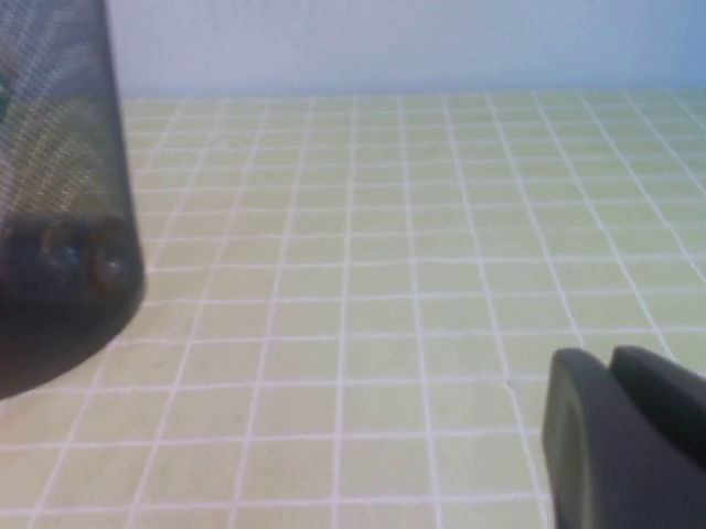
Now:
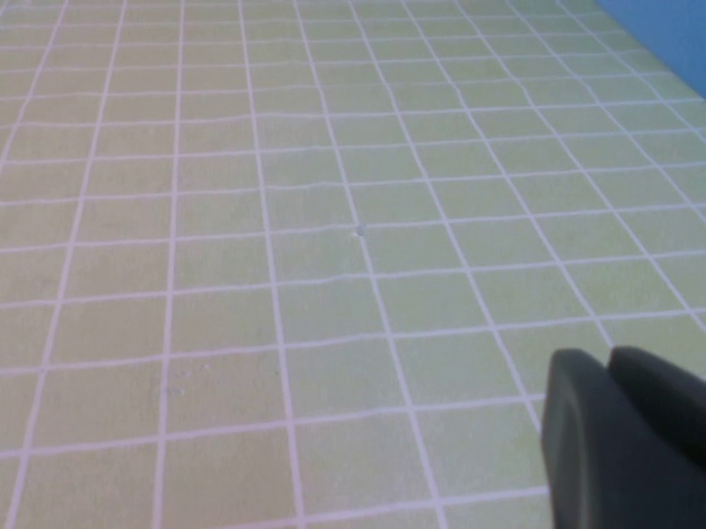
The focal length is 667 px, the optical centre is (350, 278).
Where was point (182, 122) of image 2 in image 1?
[348, 266]
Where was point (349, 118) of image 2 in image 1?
[499, 263]
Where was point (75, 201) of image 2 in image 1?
[260, 341]
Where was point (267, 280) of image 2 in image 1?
[423, 428]
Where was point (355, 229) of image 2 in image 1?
[505, 381]
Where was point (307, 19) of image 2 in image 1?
[459, 160]
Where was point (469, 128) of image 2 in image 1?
[618, 276]
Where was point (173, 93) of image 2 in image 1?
[341, 237]
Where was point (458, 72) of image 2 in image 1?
[606, 215]
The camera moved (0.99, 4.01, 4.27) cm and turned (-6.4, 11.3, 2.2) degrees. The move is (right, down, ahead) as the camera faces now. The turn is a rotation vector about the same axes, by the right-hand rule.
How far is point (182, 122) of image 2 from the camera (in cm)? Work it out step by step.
Match in image 1: (348, 266)
Lens distortion: small
With the camera's turn undone = (348, 266) rotated by (6.4, -11.3, -2.2) degrees = (212, 192)
Disparity in y = 192 - 122 = 70 px
Pixels from centre = 192 - 278 = -86 px
Depth = (focal length × move down - pixels from centre × move ahead) / disparity = (667 × 4.01 - (-86) × 4.27) / 70 = (2674.67 - (-367.22)) / 70 = 3041.89 / 70 = 43.5 cm
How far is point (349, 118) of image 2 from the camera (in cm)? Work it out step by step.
Match in image 1: (499, 263)
Lens distortion: small
With the camera's turn undone = (499, 263) rotated by (6.4, -11.3, -2.2) degrees = (364, 186)
Disparity in y = 186 - 118 = 68 px
Pixels from centre = 186 - 278 = -92 px
Depth = (focal length × move down - pixels from centre × move ahead) / disparity = (667 × 4.01 - (-92) × 4.27) / 68 = (2674.67 - (-392.84)) / 68 = 3067.51 / 68 = 45.1 cm
